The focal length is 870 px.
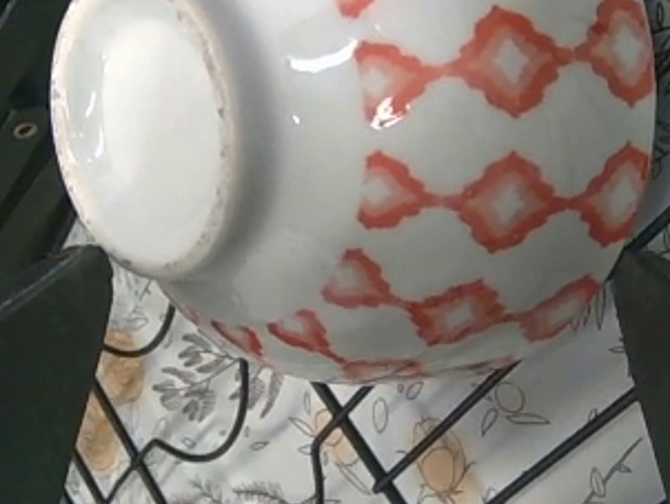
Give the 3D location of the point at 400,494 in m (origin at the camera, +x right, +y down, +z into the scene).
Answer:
(0.017, 0.062, 0.231)

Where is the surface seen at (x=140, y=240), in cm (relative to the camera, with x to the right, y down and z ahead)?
(-2.7, -0.2, 12.2)

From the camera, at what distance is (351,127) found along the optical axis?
107 millimetres

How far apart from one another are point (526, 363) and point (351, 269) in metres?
0.092

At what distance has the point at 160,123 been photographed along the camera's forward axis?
114mm

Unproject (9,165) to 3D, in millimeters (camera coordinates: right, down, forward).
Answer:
(-79, -21, 214)

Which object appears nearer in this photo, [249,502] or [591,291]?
[591,291]

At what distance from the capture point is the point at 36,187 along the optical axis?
22.4cm

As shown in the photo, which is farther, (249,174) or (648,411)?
(648,411)

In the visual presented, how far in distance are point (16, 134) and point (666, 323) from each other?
0.156m

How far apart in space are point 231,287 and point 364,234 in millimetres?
22

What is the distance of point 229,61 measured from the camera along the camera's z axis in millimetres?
106

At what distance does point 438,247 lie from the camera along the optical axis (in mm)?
112

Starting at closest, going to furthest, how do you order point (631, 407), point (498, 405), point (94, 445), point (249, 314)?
point (249, 314)
point (631, 407)
point (498, 405)
point (94, 445)

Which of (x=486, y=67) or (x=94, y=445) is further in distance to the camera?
(x=94, y=445)

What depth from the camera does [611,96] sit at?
11.4 centimetres

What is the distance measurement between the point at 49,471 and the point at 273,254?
0.047 metres

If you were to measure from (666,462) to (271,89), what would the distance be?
78 millimetres

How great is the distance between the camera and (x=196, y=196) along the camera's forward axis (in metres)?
0.113

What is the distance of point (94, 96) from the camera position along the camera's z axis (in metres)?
0.122

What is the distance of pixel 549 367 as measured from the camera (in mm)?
191

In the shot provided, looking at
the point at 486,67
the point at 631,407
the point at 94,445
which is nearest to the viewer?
the point at 486,67
